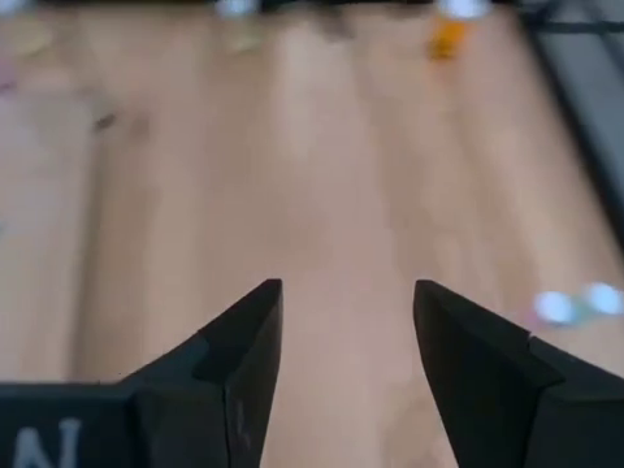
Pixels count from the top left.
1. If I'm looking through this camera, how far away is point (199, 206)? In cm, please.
42.2 cm
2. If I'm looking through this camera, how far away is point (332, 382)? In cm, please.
36.2 cm
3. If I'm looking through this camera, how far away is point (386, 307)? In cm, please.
39.7 cm
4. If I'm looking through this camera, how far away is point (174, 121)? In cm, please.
46.3 cm
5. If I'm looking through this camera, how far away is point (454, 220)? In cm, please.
44.5 cm
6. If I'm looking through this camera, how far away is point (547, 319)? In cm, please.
34.5 cm
